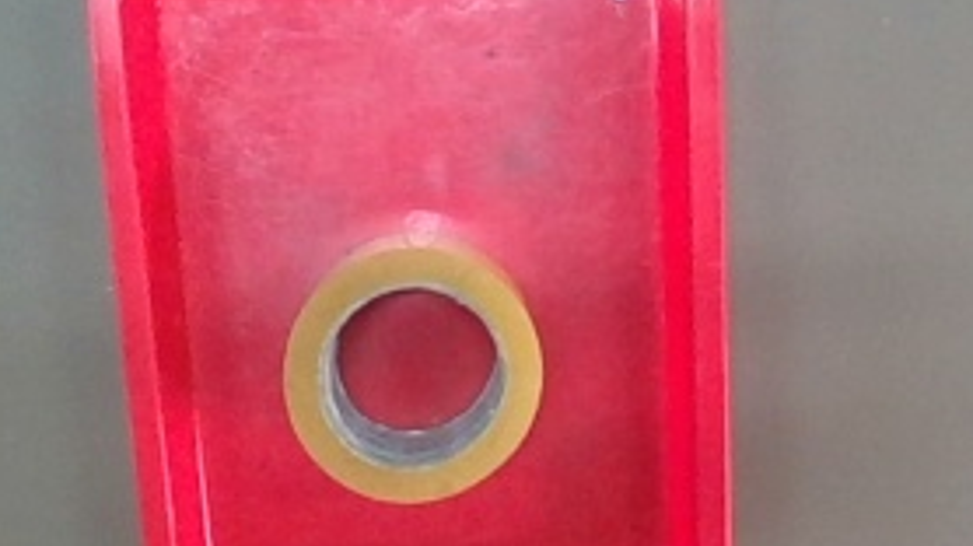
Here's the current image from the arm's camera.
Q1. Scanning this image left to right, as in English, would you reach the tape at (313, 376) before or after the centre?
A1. Before

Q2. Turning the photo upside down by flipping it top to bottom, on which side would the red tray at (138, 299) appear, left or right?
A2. Left

